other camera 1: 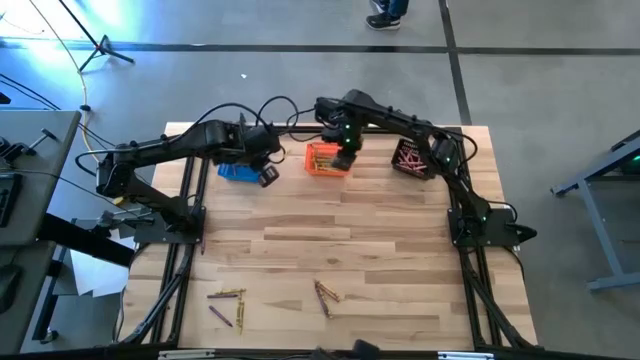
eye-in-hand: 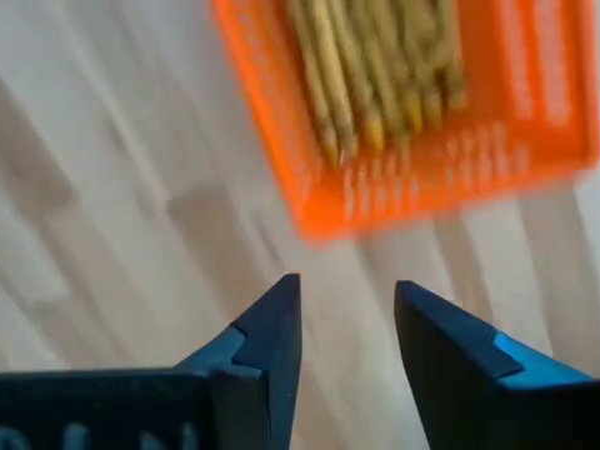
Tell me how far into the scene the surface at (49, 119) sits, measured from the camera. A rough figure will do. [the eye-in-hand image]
22 cm
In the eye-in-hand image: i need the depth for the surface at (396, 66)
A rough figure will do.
18 cm
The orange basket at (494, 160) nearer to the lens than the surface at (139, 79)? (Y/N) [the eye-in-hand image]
Y
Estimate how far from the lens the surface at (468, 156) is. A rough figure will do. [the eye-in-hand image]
17 cm
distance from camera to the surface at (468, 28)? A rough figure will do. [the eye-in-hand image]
17 cm
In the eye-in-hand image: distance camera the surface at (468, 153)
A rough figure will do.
17 cm
